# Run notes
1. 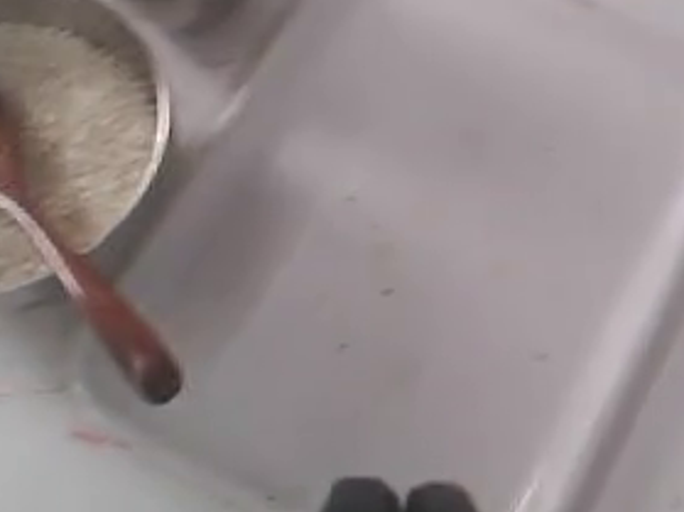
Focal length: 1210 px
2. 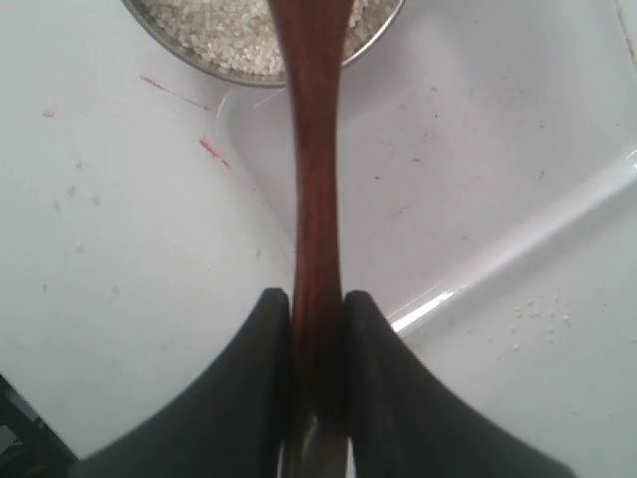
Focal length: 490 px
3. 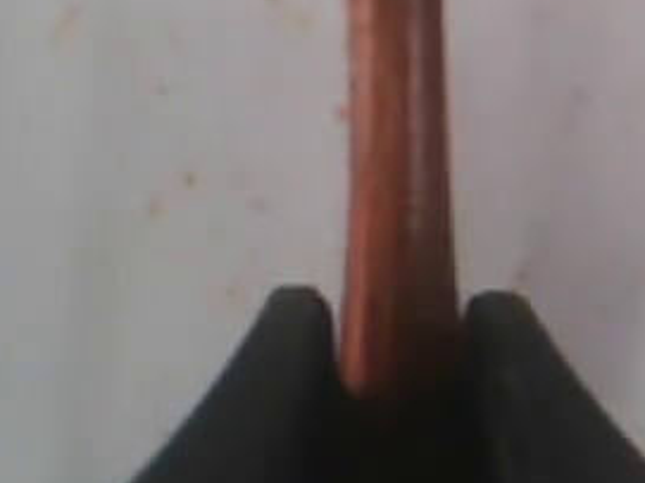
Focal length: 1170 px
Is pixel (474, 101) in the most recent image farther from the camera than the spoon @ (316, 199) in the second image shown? Yes.
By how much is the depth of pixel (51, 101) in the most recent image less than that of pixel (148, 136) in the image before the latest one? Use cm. 13.3 cm.
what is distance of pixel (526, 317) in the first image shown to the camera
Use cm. 47.8 cm.
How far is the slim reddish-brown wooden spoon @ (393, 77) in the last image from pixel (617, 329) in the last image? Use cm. 7.8 cm.
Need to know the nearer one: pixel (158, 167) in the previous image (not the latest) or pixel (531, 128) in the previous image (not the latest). Pixel (158, 167) in the previous image (not the latest).
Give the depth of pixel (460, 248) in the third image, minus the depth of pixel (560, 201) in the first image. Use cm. -34.0 cm.
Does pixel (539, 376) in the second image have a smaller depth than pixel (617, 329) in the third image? No.
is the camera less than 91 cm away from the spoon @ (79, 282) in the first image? Yes.
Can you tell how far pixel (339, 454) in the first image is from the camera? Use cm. 46.4 cm.
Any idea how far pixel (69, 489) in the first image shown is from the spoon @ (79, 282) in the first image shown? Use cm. 9.0 cm.
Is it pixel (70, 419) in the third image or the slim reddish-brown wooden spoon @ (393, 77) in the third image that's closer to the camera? The slim reddish-brown wooden spoon @ (393, 77) in the third image.
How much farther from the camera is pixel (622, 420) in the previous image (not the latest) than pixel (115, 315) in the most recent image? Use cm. 25.0 cm.
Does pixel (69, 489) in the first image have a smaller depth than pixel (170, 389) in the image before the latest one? No.
